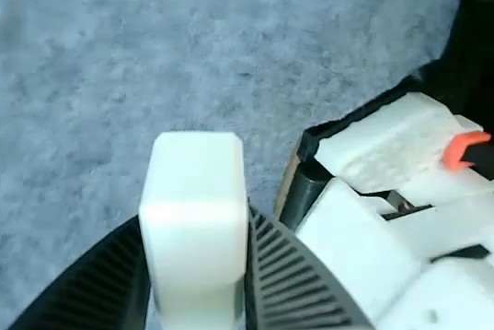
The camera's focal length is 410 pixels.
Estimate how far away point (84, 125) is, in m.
0.14
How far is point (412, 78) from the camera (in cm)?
17.7
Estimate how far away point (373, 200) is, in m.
0.18
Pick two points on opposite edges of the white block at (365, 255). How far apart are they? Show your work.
True span ≈ 4.7 cm
Endpoints: (316, 200), (399, 293)
Span in pixels = √((399 − 316)² + (293 − 200)²) = 125 px
